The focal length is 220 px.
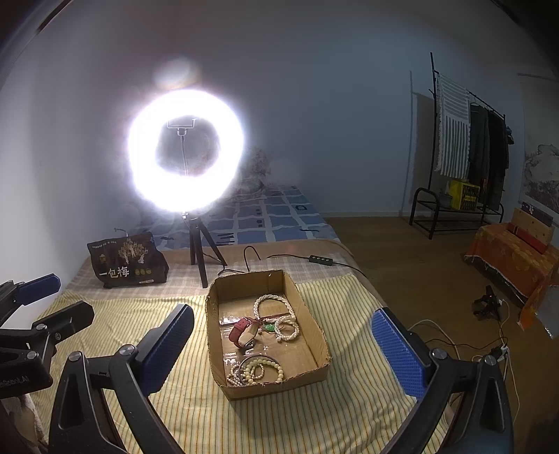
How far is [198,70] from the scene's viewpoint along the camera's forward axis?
3.914 ft

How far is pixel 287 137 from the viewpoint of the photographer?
1566 millimetres

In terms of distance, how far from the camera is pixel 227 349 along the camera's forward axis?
35.1 cm

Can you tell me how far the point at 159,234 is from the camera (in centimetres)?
85.8

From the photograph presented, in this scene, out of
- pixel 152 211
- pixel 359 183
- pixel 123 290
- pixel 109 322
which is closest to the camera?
pixel 109 322

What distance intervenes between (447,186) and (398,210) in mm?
615

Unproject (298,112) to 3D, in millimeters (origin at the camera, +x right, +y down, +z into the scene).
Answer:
(139, -1036, 1478)

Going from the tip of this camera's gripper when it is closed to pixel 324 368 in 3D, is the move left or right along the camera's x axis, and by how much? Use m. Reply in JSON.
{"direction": "right", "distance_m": 0.061}

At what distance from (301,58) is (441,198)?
168.7 cm

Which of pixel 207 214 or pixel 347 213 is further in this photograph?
pixel 347 213

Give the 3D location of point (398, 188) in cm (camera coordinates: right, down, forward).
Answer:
(116.8, -54.5, 187.3)

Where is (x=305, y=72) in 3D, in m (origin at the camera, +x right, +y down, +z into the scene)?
(0.197, -1.364, 1.319)

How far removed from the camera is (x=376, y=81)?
4.497 feet

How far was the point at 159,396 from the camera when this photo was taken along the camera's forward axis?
9.63 inches

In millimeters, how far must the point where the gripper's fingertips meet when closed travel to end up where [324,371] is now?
217

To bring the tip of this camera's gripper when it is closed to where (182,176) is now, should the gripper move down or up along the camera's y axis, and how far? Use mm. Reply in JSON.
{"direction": "up", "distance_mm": 193}

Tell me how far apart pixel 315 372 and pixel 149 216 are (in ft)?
4.138

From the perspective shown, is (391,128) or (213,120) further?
(391,128)

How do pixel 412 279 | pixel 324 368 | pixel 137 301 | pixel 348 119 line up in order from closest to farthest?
pixel 324 368 → pixel 137 301 → pixel 412 279 → pixel 348 119

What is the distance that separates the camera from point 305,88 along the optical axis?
138.7 centimetres

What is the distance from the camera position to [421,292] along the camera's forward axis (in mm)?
954

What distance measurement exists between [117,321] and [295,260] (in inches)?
20.63

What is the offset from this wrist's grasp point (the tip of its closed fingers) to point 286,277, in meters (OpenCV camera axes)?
(0.011, 0.039, 0.344)

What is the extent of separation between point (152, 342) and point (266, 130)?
1.717 m

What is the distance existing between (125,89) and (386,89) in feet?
6.621

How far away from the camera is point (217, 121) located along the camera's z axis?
39.9cm

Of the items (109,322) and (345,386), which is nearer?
(345,386)
